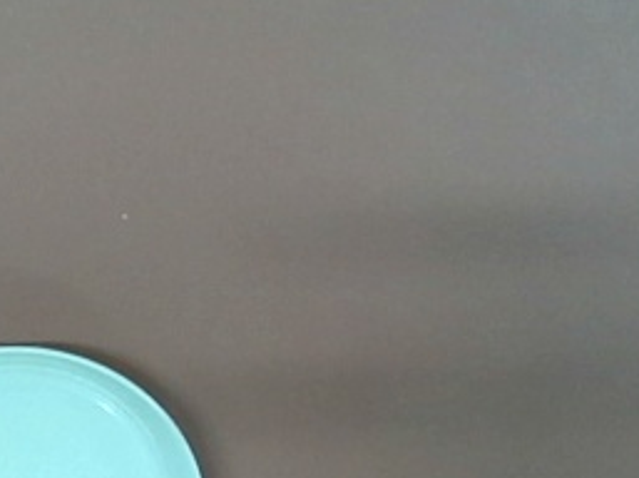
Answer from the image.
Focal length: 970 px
Q: Estimate how far from the lens the spot at 416,309 is.
a) 0.265 m
b) 0.519 m
A: b
Q: Estimate how far from the lens the spot at 505,26 is.
a) 0.231 m
b) 0.498 m
A: b
Q: Estimate how far from the lens the spot at 259,359 is.
a) 0.329 m
b) 0.138 m
c) 0.213 m
d) 0.508 m
A: d
Q: Estimate how far from the lens the spot at 515,431 is.
a) 0.299 m
b) 0.545 m
A: b
Q: Estimate how far from the lens the spot at 458,222 is.
a) 2.401 m
b) 0.238 m
c) 1.111 m
d) 0.514 m
A: d
Q: Estimate how far from the lens the spot at 448,28 is.
a) 1.405 m
b) 0.831 m
c) 0.492 m
A: c
